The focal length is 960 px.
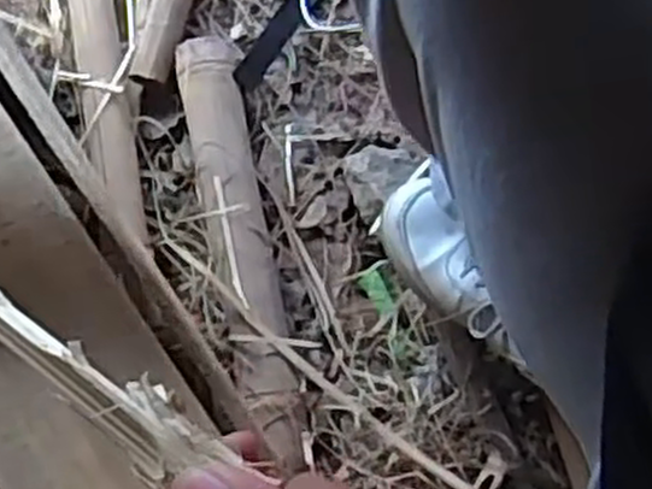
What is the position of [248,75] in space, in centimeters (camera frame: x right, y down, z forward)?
(-7.4, -16.3, 91.9)

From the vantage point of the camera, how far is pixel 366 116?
90.4 centimetres

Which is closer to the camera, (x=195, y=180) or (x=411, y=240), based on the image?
(x=411, y=240)

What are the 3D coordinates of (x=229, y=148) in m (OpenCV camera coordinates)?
(-0.086, -0.085, 0.849)

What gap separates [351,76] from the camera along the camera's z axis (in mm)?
920

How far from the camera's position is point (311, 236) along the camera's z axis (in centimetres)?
87.1

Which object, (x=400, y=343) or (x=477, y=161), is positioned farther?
(x=400, y=343)

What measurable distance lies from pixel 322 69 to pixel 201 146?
14.7cm

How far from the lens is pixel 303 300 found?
2.820 feet

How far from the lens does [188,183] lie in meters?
0.893

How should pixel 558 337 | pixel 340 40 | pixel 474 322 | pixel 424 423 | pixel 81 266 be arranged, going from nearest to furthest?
pixel 81 266 < pixel 558 337 < pixel 474 322 < pixel 424 423 < pixel 340 40

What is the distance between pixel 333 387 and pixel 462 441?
0.389 feet

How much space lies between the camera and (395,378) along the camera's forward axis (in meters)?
0.840

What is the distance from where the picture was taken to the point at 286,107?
2.981 feet

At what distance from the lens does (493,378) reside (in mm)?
825

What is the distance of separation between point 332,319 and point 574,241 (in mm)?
387

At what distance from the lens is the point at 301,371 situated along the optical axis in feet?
2.656

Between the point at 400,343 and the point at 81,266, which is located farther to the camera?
the point at 400,343

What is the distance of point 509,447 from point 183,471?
1.826ft

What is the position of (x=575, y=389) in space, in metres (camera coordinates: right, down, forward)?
(0.138, 0.080, 0.536)

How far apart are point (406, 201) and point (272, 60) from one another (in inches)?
9.13

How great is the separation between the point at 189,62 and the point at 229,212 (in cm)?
15.4

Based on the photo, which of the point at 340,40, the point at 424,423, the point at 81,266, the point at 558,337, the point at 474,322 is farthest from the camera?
the point at 340,40
